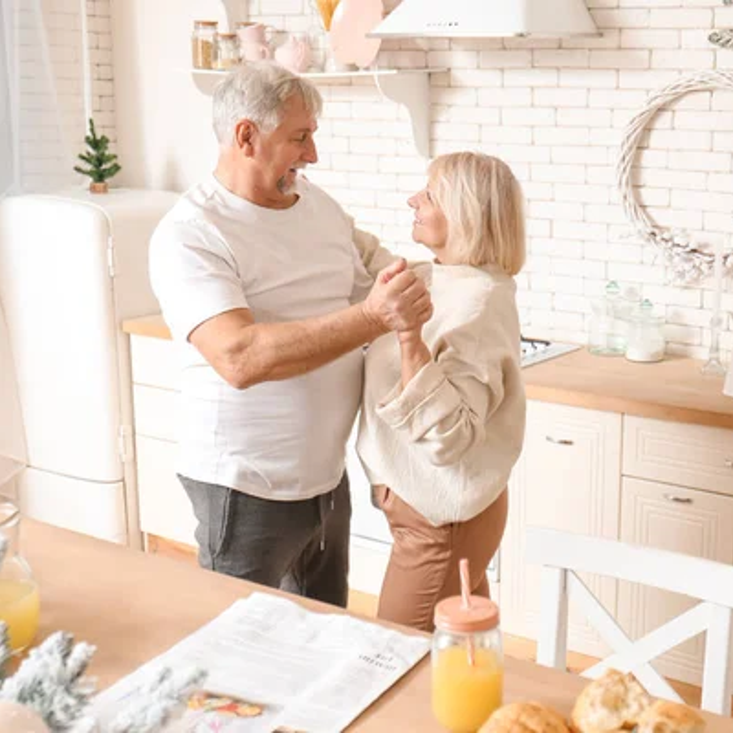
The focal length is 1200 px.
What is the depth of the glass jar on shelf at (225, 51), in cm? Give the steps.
Opposite edges: (227, 32), (227, 70)
Real size ≈ 13.0 cm
Apparent size = 70 − 32 = 38 px
Depth = focal length × real size ÷ apparent size = 1200 × 13.0 ÷ 38 = 410.5 cm
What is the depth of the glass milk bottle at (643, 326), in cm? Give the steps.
Opposite edges: (645, 298), (640, 362)
Real size ≈ 19.1 cm
Apparent size = √((645 − 640)² + (362 − 298)²) = 64 px
Depth = focal length × real size ÷ apparent size = 1200 × 19.1 ÷ 64 = 358.1 cm
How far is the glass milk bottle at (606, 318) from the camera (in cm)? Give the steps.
Opposite edges: (610, 281), (608, 354)
Real size ≈ 22.5 cm
Apparent size = √((610 − 608)² + (354 − 281)²) = 73 px
Depth = focal length × real size ÷ apparent size = 1200 × 22.5 ÷ 73 = 369.9 cm
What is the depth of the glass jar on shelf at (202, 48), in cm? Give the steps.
Opposite edges: (204, 20), (202, 69)
Real size ≈ 17.1 cm
Apparent size = √((204 − 202)² + (69 − 20)²) = 49 px
Depth = focal length × real size ÷ apparent size = 1200 × 17.1 ÷ 49 = 418.8 cm
